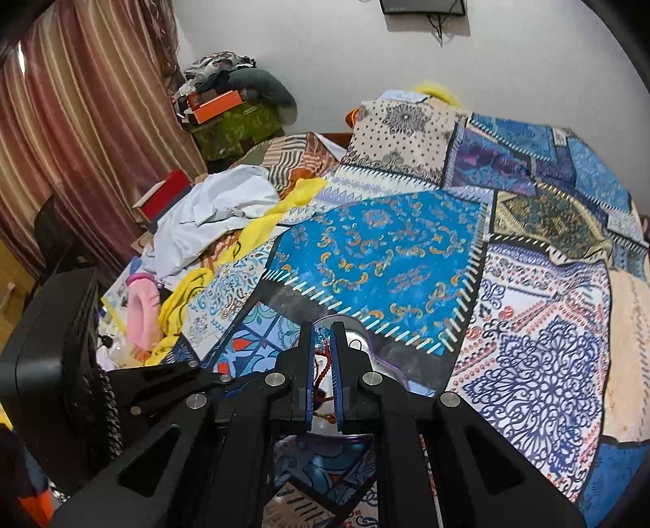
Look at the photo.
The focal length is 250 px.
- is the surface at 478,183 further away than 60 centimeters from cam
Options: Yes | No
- No
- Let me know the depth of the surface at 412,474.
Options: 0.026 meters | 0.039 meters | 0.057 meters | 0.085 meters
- 0.039 meters
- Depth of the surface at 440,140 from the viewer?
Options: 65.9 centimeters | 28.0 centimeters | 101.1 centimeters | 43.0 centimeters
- 43.0 centimeters
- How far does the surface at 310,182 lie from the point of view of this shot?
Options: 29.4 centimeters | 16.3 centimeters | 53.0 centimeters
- 53.0 centimeters
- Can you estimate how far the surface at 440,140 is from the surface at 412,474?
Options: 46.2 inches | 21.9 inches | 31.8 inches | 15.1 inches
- 21.9 inches
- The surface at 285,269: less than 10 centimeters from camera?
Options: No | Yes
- No
